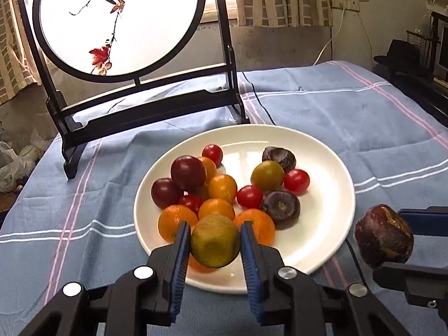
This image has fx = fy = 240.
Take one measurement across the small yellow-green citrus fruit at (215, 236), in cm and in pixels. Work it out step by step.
Physical size ≈ 2.9 cm
Edge pixels: (215, 213), (215, 269)
Apparent size = 269 - 213 = 56 px
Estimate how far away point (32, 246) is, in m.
0.26
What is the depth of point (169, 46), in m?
0.36
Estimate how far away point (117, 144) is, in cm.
43.4
